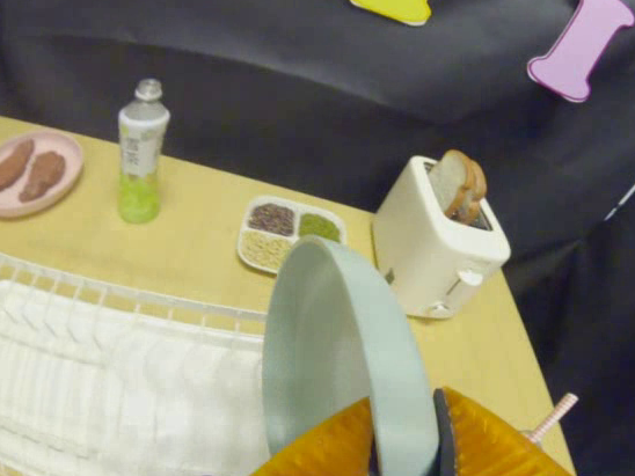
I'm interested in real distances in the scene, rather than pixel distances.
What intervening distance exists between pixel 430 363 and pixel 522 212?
553 mm

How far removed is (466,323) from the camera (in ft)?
1.931

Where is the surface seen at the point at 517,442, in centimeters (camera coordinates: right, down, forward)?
(5.5, 7.2, 8.4)

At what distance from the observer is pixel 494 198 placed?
804 mm

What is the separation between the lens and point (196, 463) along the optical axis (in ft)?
0.972

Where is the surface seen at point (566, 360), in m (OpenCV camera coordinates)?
(0.648, 0.389, 0.790)

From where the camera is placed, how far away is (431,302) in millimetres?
533

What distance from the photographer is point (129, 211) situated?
50.7 cm

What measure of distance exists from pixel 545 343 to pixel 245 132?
3.289ft

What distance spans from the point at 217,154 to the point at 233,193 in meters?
0.119

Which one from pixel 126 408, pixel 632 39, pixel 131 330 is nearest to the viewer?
pixel 126 408

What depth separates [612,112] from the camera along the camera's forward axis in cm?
60.7

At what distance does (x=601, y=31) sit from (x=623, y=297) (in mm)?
737

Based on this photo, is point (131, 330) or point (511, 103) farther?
point (511, 103)

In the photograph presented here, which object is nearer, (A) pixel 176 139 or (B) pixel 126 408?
(B) pixel 126 408

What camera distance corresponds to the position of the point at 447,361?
20.12 inches

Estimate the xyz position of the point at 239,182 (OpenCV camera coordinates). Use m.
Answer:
(-0.159, -0.124, 0.726)

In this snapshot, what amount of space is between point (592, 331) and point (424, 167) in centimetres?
67.9

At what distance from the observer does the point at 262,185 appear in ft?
2.428

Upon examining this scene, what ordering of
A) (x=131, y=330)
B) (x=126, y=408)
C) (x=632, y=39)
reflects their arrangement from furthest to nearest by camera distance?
(x=632, y=39), (x=131, y=330), (x=126, y=408)

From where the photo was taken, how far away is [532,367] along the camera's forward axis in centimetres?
53.4

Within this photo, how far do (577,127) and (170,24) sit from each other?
0.877m
